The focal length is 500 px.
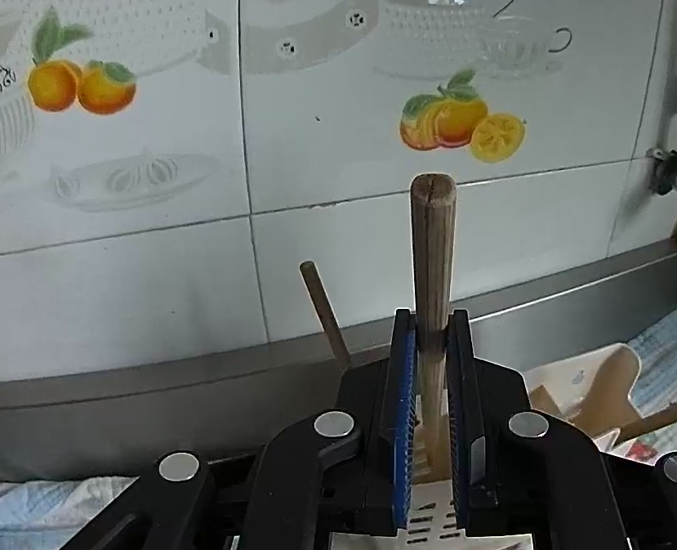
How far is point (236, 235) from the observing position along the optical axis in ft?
1.045

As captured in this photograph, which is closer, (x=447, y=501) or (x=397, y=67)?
(x=447, y=501)

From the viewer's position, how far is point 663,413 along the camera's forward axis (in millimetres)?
256

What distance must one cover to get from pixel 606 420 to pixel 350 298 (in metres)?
0.213

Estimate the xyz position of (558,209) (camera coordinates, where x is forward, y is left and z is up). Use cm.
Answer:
(39.1, -18.3, 5.2)

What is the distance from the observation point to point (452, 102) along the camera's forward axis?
30.7 cm

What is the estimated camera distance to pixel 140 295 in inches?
12.69

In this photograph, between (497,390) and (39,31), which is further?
(39,31)

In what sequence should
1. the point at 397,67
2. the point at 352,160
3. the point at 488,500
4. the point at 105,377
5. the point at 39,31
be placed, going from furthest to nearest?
1. the point at 105,377
2. the point at 352,160
3. the point at 397,67
4. the point at 39,31
5. the point at 488,500

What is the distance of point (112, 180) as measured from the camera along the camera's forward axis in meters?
0.273

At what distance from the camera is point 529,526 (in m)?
0.066

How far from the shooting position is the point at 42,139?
24.6cm

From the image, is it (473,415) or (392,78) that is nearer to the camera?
(473,415)

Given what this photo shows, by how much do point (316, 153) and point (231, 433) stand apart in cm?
22.7

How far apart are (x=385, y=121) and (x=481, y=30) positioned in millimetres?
86

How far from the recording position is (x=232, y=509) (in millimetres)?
70

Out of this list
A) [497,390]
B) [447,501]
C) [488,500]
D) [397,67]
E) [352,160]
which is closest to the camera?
[488,500]

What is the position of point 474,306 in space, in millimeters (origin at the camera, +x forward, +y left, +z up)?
(404, -111, -27)

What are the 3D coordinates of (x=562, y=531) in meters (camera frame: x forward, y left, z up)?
(0.053, -0.026, -0.034)

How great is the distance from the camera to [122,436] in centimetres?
35.3

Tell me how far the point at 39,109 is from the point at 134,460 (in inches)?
10.73

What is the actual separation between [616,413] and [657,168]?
239 mm

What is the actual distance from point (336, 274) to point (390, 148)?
0.323 feet
